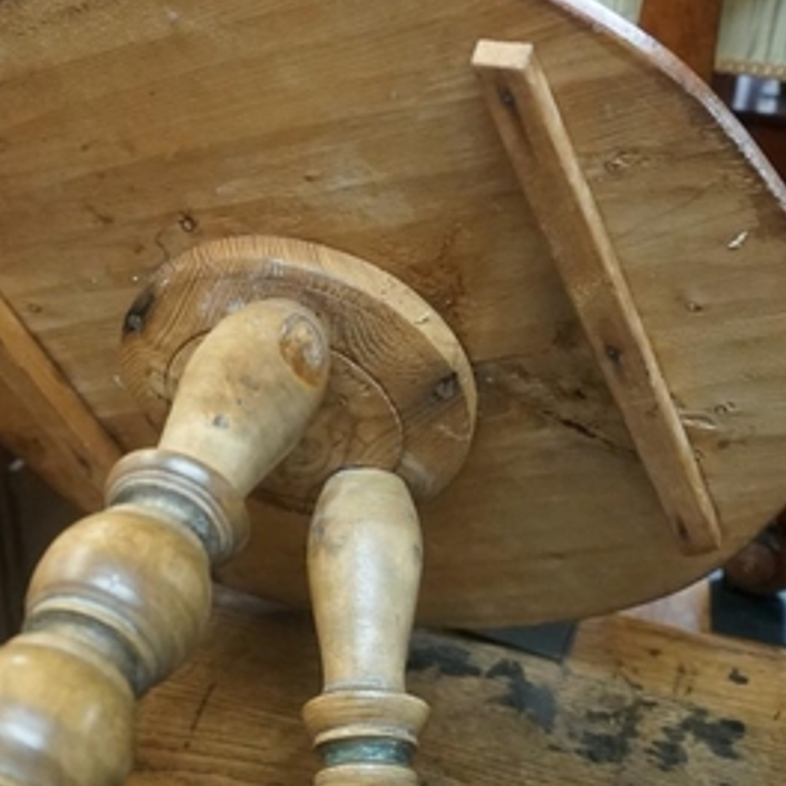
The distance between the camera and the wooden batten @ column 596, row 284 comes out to 22 inches.
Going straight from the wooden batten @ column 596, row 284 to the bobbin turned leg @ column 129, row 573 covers 8 inches.
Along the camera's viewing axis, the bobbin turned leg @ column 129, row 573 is 19 inches out.
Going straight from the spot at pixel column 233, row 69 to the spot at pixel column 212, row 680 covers 15 inches.
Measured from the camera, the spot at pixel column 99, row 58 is 22 inches away.
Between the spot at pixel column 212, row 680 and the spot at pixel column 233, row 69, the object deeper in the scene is the spot at pixel column 212, row 680.
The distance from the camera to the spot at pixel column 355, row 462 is 24 inches.
